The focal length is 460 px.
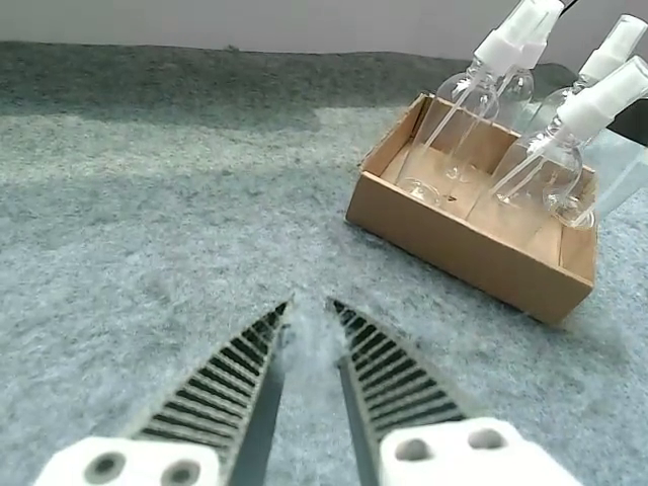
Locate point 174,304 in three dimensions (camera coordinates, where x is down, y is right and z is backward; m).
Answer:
(0.032, -0.078, -0.238)

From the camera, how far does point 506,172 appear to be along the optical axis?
28.6cm

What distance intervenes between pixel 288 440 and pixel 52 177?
213 millimetres

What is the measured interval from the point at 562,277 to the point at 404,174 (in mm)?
138

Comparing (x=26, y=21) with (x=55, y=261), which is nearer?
(x=55, y=261)

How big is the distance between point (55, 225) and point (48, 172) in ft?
0.156

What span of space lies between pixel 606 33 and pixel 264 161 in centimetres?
60.1

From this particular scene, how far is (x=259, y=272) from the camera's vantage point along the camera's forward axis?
0.266 meters

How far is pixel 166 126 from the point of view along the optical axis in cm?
34.6

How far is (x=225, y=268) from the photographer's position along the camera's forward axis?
262 millimetres

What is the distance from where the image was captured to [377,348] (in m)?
0.114

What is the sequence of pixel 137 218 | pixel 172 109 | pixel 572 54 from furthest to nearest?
pixel 572 54 → pixel 172 109 → pixel 137 218

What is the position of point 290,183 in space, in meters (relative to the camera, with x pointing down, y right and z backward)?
(-0.042, -0.025, -0.332)

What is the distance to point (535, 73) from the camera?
2.004 ft

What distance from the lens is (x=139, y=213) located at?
27.8 centimetres

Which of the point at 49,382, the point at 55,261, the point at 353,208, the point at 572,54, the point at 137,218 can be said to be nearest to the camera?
the point at 49,382

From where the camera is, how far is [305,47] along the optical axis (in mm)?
490

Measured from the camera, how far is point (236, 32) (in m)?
0.450

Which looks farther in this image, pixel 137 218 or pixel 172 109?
pixel 172 109

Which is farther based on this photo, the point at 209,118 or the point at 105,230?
the point at 209,118

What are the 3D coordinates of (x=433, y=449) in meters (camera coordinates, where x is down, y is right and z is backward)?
(0.035, 0.019, -0.078)

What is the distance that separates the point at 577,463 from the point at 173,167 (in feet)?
0.964

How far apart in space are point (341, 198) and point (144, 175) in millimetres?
136
